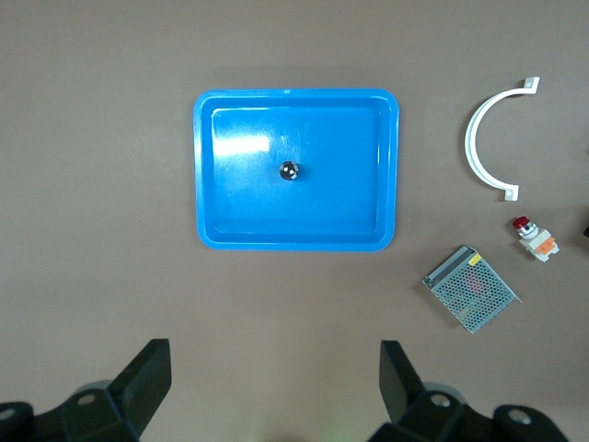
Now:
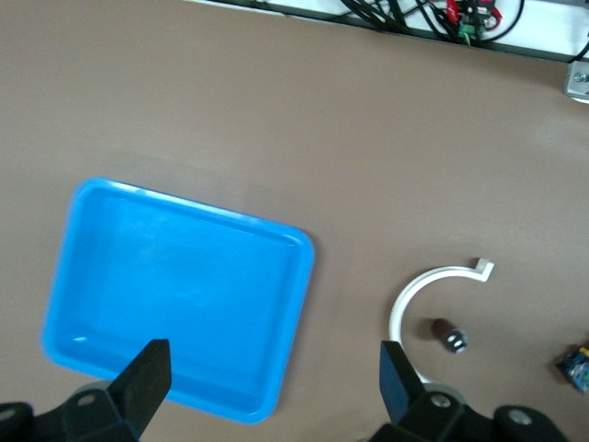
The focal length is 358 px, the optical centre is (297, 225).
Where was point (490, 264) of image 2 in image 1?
[537, 78]
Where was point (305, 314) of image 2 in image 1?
[398, 158]
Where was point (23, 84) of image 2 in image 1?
[120, 29]
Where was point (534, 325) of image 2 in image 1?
[577, 120]
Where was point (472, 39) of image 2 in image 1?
out of view
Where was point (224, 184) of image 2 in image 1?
[311, 71]
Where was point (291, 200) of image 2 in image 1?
[368, 69]
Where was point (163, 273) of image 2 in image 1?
[278, 157]
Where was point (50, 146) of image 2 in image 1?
[157, 77]
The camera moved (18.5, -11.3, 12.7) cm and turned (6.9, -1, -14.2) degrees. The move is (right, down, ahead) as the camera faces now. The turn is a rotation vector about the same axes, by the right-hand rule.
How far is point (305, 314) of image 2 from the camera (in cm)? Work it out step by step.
Same point in image 1: (398, 158)
Lens distortion: small
With the camera's turn undone = (398, 158) rotated by (-6.9, 1, 14.2) degrees = (412, 228)
Parallax in x = 412 - 305 = 107 px
Pixels from centre = 412 - 297 = 115 px
Depth = (focal length · move right - pixels from centre · move ahead) / parallax = (358 · 18.5 - 115 · 12.7) / 107 = (6623 - 1460.5) / 107 = 5162.5 / 107 = 48.2 cm
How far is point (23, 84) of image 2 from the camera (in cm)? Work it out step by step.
Same point in image 1: (120, 29)
Lens distortion: small
With the camera's turn undone = (120, 29) rotated by (-6.9, 1, 14.2) degrees = (183, 49)
Parallax in x = 183 - 23 = 160 px
Pixels from centre = 183 - 297 = -114 px
Depth = (focal length · move right - pixels from centre · move ahead) / parallax = (358 · 18.5 - (-114) · 12.7) / 160 = (6623 - (-1447.8)) / 160 = 8070.8 / 160 = 50.4 cm
